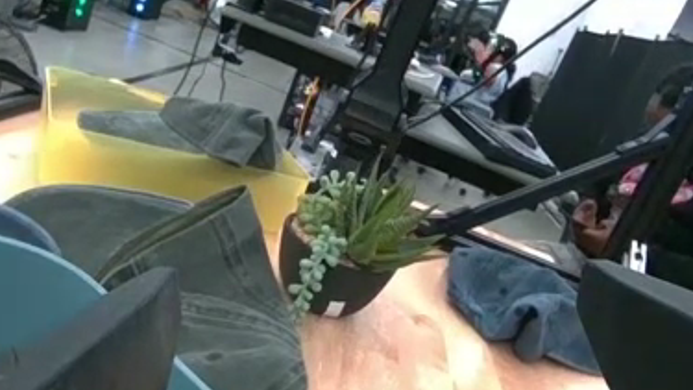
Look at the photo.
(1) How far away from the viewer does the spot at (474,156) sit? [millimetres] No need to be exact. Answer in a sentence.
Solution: Along the camera's viewing axis, the spot at (474,156) is 1194 mm out.
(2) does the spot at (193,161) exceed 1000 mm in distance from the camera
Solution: no
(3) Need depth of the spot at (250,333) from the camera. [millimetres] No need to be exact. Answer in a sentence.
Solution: The spot at (250,333) appears at a camera distance of 385 mm.
